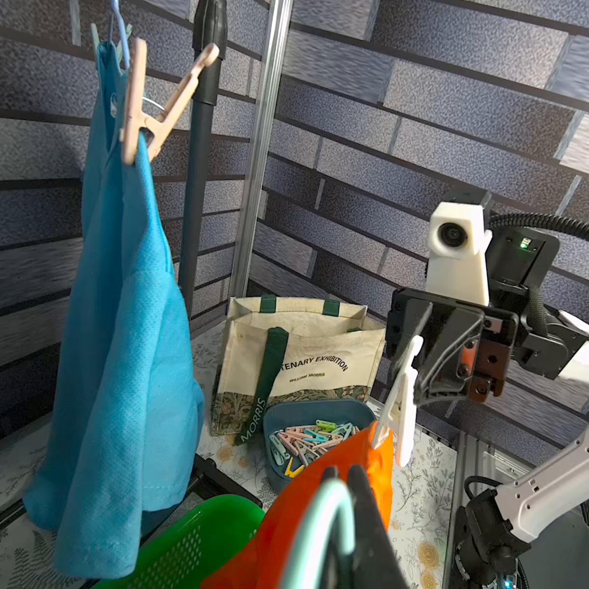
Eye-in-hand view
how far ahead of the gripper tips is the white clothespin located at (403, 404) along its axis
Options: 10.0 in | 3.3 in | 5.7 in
3.3 in
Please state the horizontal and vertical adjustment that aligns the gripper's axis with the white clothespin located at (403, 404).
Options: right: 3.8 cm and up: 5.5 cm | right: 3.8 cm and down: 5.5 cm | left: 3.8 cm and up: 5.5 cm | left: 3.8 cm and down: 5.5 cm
right: 3.8 cm and down: 5.5 cm
